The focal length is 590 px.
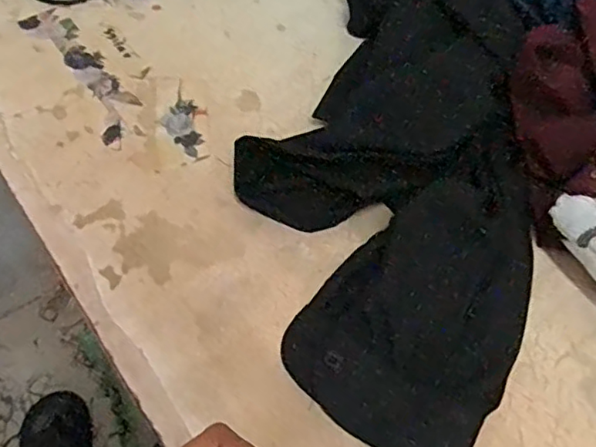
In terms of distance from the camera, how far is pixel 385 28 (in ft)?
1.755

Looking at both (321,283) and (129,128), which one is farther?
(129,128)

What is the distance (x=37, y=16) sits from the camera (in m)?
0.544

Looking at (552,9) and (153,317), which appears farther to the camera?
(552,9)

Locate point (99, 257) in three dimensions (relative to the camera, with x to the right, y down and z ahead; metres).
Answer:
(-0.142, 0.024, 0.414)

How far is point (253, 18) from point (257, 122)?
14.0 cm

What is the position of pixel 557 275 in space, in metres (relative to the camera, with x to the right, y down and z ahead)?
(0.189, 0.037, 0.456)

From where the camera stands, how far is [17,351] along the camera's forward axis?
110.4cm

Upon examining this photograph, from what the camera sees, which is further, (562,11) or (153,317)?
(562,11)

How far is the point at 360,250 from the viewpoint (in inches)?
16.95

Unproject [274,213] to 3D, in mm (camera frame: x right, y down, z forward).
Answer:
(-19, -8, 456)

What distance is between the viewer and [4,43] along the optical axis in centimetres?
52.7

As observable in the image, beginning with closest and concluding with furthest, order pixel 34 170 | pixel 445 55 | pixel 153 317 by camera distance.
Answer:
pixel 153 317 < pixel 34 170 < pixel 445 55

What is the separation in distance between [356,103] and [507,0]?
0.490 ft

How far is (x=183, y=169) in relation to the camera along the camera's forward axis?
473mm

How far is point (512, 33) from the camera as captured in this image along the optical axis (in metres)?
0.486

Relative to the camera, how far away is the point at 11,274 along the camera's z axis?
109.1cm

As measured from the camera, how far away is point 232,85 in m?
0.526

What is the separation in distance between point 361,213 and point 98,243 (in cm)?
19.8

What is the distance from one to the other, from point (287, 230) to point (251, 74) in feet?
0.553

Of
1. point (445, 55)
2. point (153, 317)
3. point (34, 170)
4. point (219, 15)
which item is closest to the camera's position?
point (153, 317)

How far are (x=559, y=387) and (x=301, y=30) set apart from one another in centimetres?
37.9

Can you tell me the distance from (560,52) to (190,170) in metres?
0.302
